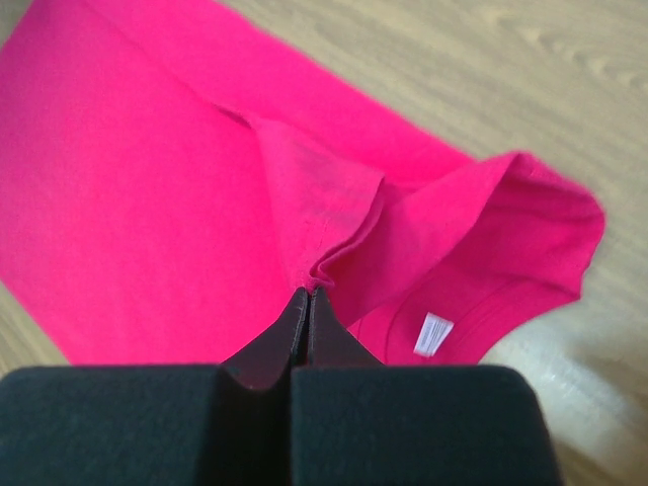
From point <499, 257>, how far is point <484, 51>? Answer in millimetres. approximately 164 millimetres
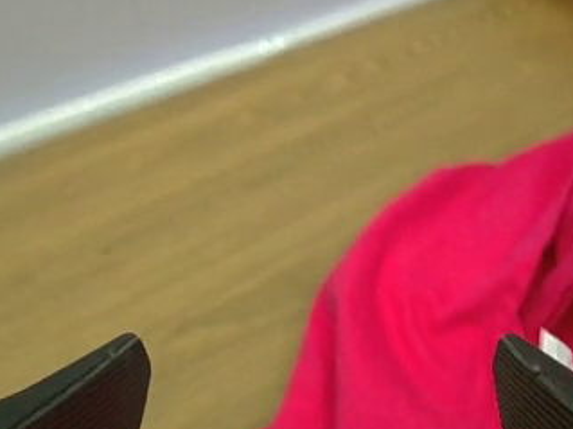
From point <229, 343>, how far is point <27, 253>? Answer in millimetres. approximately 167 millimetres
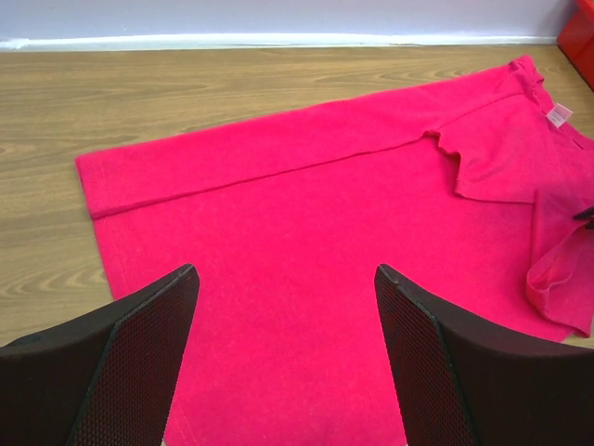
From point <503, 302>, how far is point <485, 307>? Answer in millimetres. approximately 23 millimetres
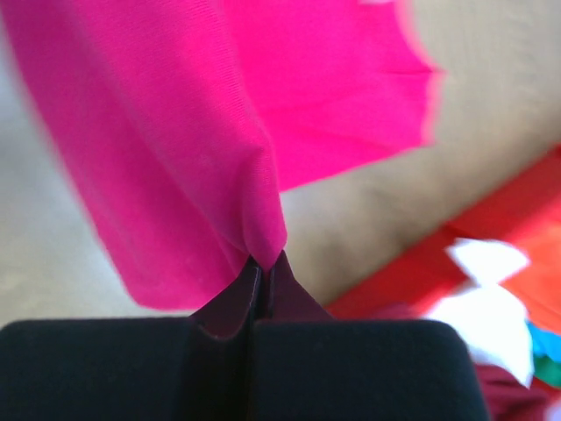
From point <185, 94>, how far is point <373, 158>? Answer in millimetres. approximately 193 millimetres
